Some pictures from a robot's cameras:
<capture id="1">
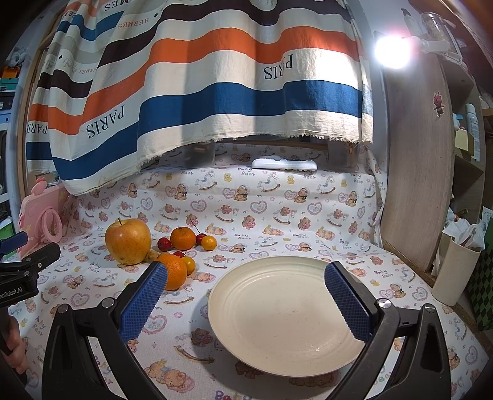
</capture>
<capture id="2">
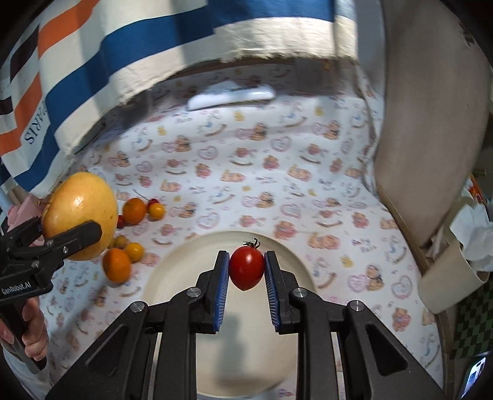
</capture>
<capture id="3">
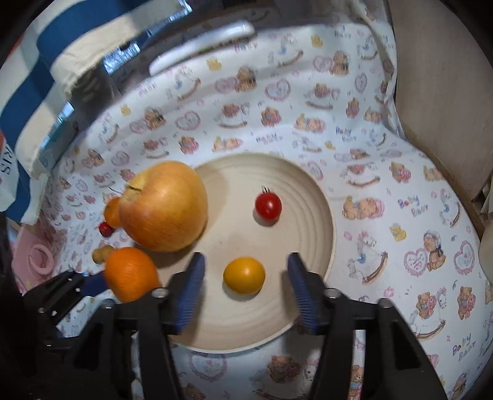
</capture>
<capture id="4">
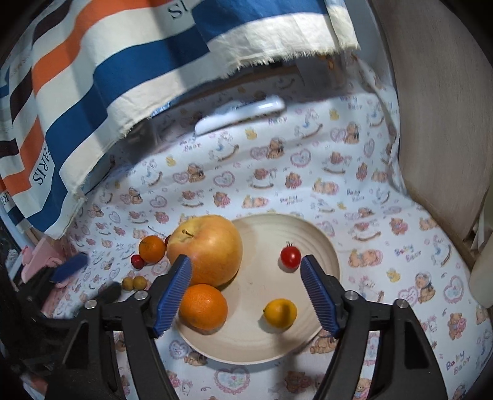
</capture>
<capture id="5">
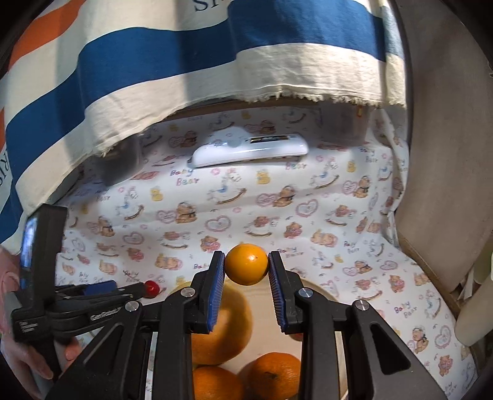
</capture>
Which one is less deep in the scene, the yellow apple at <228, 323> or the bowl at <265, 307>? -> The yellow apple
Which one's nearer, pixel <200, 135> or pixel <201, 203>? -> Pixel <201, 203>
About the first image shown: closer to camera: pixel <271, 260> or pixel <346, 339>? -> Pixel <346, 339>
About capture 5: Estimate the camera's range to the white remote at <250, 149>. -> 0.208m
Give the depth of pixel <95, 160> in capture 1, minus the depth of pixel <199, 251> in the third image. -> 0.165m
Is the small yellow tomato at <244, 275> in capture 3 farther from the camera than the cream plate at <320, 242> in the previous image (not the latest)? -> No
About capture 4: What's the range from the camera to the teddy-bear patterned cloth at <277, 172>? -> 0.312m
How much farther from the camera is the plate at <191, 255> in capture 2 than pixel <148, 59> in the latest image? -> 0.108m
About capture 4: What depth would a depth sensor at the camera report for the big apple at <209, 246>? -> 0.175m
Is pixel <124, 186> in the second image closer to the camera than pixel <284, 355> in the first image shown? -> No
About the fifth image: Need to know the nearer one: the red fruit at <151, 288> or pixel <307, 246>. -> The red fruit at <151, 288>
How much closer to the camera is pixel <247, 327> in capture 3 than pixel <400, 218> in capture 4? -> 0.091m
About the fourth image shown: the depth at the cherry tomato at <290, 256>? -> 0.199m
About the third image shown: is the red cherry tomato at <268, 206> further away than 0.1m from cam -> Yes
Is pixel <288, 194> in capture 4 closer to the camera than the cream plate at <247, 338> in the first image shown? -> No
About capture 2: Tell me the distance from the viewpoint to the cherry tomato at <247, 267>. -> 0.110m
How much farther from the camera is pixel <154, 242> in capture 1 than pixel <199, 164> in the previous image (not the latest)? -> 0.086m
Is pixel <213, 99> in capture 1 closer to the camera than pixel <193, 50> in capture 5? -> No
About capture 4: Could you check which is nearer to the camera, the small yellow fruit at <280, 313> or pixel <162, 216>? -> The small yellow fruit at <280, 313>
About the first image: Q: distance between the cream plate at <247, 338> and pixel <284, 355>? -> 0.044m
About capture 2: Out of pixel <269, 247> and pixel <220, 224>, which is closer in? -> Pixel <269, 247>
